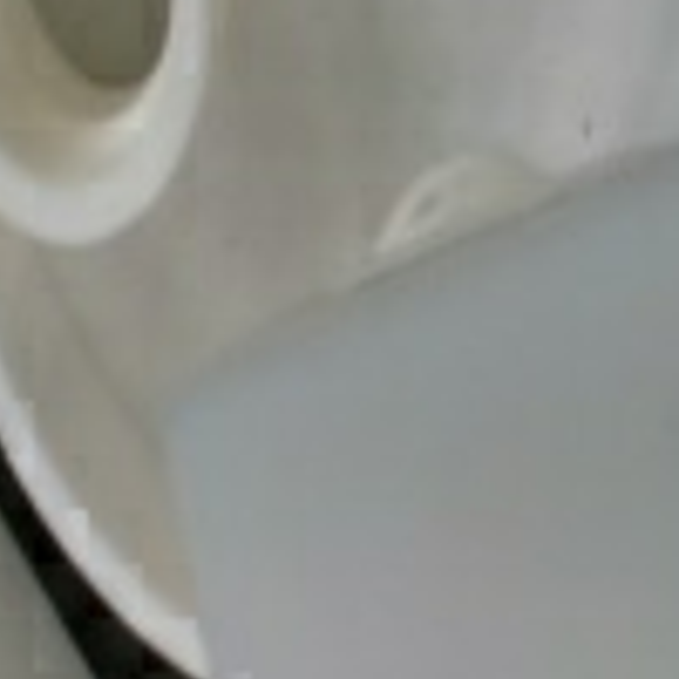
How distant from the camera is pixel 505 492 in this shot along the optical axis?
60 mm

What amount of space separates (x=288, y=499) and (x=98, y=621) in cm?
11.2

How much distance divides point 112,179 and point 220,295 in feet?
0.09

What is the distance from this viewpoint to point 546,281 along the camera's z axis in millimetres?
58

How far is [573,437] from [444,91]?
82mm

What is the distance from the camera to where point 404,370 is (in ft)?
0.19

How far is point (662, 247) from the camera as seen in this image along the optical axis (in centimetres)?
5.7

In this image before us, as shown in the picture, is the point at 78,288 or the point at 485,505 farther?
the point at 78,288

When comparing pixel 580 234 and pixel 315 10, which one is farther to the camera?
pixel 315 10

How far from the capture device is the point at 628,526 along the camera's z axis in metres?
0.06

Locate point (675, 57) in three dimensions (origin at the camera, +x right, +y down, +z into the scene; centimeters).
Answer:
(4.3, -2.0, 13.3)

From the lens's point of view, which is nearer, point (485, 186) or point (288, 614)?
point (288, 614)

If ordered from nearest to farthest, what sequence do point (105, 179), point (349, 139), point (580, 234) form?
point (580, 234) → point (105, 179) → point (349, 139)

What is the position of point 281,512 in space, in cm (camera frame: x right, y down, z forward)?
(-0.3, 0.6, 6.1)

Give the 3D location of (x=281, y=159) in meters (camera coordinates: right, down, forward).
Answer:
(-0.007, -0.013, 0.141)

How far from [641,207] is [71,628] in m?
0.13

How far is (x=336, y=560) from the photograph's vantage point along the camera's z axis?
0.06m

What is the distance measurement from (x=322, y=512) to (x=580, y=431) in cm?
1.5

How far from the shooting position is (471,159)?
140 mm

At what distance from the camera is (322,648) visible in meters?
0.06

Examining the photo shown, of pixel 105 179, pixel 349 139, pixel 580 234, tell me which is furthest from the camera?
pixel 349 139

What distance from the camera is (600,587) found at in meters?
0.06

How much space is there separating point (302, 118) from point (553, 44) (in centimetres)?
3.3
